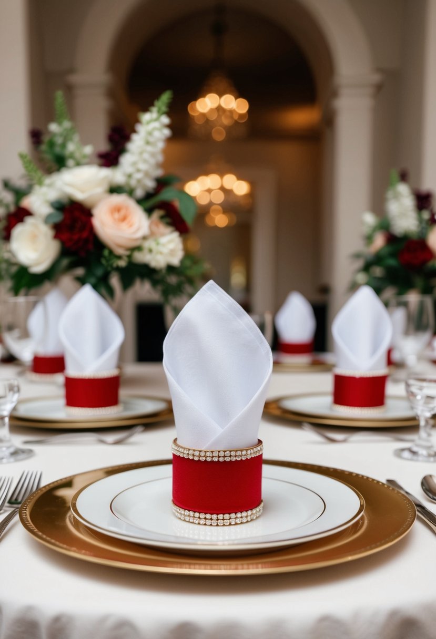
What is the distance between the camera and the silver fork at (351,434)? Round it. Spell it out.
Forty-seven inches.
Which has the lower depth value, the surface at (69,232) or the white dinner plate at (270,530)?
The white dinner plate at (270,530).
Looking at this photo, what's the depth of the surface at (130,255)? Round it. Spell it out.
Sixty-one inches.
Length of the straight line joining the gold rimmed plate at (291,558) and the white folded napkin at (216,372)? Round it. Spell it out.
Seven inches.
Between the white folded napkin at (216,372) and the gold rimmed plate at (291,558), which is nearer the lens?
The gold rimmed plate.
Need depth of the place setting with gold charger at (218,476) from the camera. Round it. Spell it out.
Thirty-three inches.
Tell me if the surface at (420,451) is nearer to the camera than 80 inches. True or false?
True.
